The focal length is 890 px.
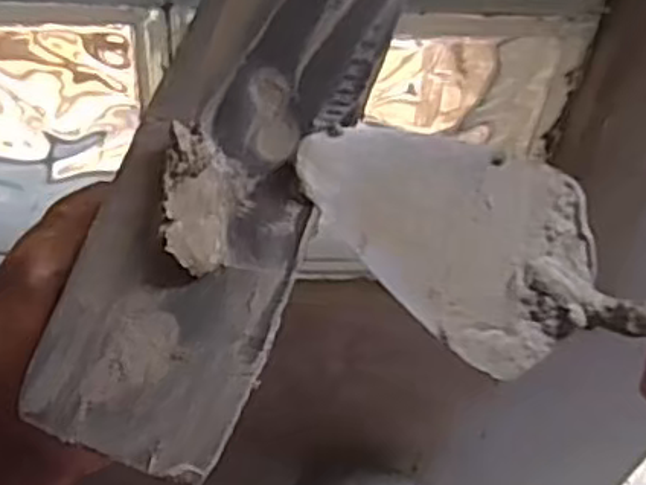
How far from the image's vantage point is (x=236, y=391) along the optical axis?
9.79 inches

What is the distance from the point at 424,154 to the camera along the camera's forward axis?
279mm

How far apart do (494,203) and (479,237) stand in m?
0.012

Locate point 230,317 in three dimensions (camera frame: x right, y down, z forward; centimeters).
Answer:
(-2.6, 2.1, 25.2)

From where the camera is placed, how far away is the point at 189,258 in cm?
24.7

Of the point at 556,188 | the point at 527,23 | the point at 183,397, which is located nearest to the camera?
the point at 183,397

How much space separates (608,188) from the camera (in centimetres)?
44.7

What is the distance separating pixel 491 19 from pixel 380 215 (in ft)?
0.495

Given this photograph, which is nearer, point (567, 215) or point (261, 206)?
point (261, 206)

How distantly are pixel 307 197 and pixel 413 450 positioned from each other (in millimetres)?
449

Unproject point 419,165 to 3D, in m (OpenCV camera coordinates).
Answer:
(0.029, -0.024, 0.278)

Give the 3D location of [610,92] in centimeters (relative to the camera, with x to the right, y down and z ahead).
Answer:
(12.4, -6.5, 40.0)

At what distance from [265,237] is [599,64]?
21.1 cm

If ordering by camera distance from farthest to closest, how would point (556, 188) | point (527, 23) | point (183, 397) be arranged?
point (527, 23)
point (556, 188)
point (183, 397)

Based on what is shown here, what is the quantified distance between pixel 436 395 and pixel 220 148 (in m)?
0.396

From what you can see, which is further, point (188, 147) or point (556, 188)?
point (556, 188)

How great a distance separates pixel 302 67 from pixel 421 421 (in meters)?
0.424

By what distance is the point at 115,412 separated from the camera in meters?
0.245

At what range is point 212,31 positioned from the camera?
262 millimetres

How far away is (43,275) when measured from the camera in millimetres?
258

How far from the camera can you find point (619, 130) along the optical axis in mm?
417

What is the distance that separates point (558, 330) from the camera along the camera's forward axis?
1.007 feet

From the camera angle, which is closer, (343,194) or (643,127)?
(343,194)
